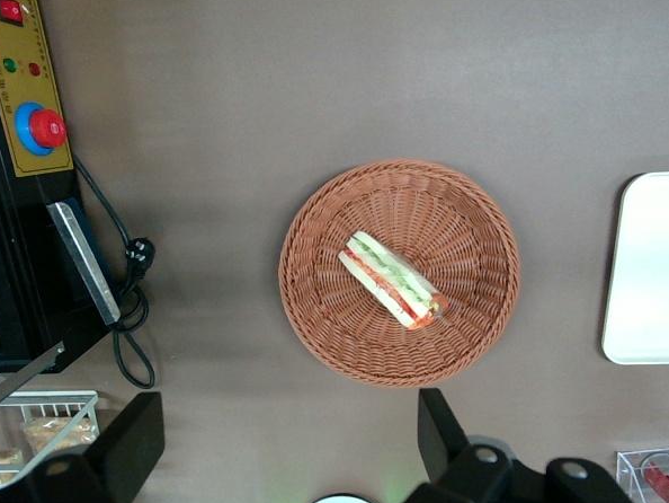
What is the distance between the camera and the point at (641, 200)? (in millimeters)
Approximately 538 millimeters

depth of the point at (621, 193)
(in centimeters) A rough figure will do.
Approximately 54 centimeters

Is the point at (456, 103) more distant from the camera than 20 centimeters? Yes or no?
Yes

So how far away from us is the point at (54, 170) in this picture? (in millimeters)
Approximately 528 millimeters

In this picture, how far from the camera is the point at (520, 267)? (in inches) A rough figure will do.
Approximately 23 inches

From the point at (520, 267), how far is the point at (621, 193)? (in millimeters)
Approximately 153 millimeters

